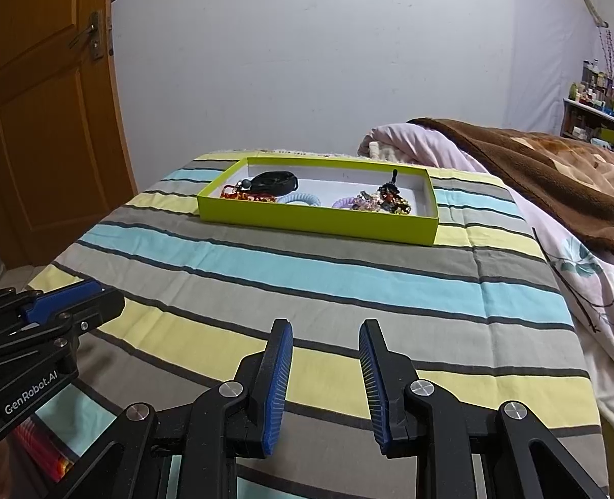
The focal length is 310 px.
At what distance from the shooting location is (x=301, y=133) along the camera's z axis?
1392 mm

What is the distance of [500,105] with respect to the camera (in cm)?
147.0

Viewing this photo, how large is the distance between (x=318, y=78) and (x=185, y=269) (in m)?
1.258

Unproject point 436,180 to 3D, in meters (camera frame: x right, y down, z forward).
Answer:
(0.204, -0.110, 0.456)

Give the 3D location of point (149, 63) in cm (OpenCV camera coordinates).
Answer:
(-69.7, -80.6, 105.5)

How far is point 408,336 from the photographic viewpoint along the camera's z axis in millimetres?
219

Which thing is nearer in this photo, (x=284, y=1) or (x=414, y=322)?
(x=414, y=322)

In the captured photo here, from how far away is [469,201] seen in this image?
15.53 inches

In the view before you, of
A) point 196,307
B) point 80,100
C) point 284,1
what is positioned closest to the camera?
point 196,307

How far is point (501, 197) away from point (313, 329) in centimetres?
37.1

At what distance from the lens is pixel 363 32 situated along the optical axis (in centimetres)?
116.4

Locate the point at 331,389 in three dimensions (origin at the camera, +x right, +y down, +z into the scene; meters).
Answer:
(0.015, 0.090, 0.187)

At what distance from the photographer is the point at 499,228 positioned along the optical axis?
1.086 feet

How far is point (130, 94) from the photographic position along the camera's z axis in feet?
3.642

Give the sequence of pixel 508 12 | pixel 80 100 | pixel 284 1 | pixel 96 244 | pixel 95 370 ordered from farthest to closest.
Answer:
pixel 508 12, pixel 284 1, pixel 80 100, pixel 96 244, pixel 95 370

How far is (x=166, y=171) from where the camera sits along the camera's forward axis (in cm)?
135.3

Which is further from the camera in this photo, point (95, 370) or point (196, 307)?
point (196, 307)

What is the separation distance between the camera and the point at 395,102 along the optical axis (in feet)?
4.537

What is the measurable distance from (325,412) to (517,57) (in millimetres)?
2117

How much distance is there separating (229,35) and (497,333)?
1394mm

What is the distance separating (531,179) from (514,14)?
1.546 m

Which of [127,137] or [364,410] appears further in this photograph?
[127,137]

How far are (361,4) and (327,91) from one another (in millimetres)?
470
